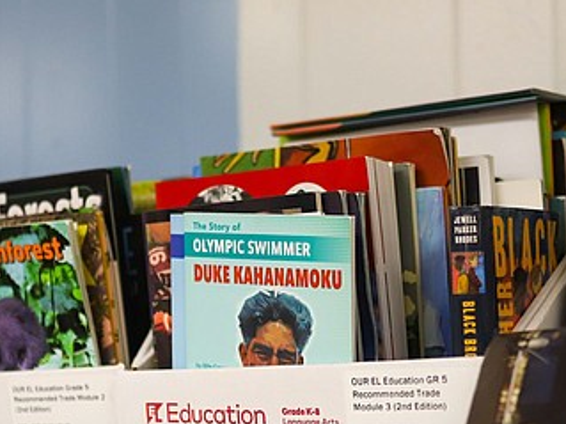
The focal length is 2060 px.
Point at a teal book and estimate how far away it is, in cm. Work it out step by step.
Pixel: (263, 290)
Opposite edges: (171, 291), (353, 290)
Size in pixels = √((353 − 171)² + (291 − 290)²) = 182 px
Actual size ≈ 12.8 cm
Depth = focal length × actual size / size in pixels = 2060 × 12.8 / 182 = 144.9 cm
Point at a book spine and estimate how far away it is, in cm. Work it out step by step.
Pixel: (471, 281)
Opposite edges: (469, 206), (472, 353)
Size in pixels = √((472 − 469)² + (353 − 206)²) = 147 px
Actual size ≈ 10.2 cm
Depth = focal length × actual size / size in pixels = 2060 × 10.2 / 147 = 142.9 cm
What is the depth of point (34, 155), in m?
2.102
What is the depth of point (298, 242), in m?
1.436
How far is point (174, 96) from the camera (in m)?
1.998
